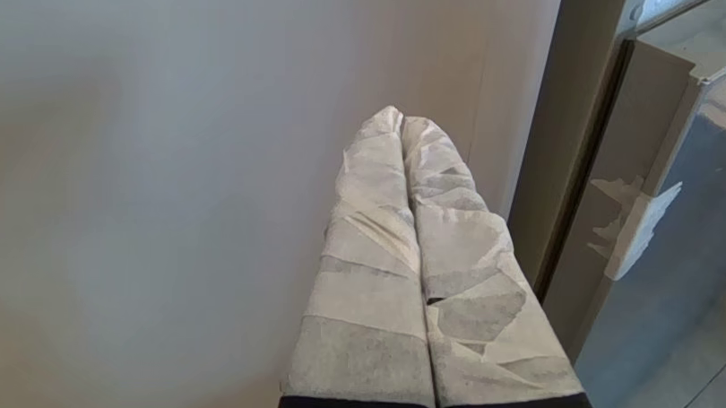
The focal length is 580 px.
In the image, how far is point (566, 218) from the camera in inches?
20.69

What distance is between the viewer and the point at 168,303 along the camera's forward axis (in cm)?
30.4

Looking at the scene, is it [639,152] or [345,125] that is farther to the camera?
[639,152]

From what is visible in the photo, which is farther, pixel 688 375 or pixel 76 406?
pixel 688 375

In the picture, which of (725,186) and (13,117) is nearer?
(13,117)

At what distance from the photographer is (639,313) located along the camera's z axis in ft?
2.136

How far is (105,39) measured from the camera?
7.95 inches

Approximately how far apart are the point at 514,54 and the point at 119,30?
0.252 m

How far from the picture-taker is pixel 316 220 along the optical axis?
1.125ft

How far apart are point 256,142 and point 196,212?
0.044 meters

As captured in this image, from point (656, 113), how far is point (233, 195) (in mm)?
293

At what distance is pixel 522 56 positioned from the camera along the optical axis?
380mm

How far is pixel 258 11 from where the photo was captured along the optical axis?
233 millimetres

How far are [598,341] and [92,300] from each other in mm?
499

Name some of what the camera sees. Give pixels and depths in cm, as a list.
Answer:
- beige cabinet panel [89, 107]: 21.2 cm

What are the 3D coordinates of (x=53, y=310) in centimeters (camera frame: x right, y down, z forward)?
(-13.8, 4.7, 26.0)

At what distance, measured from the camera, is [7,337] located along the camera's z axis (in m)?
0.252

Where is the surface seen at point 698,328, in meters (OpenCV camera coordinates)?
(0.625, 0.231, 1.126)
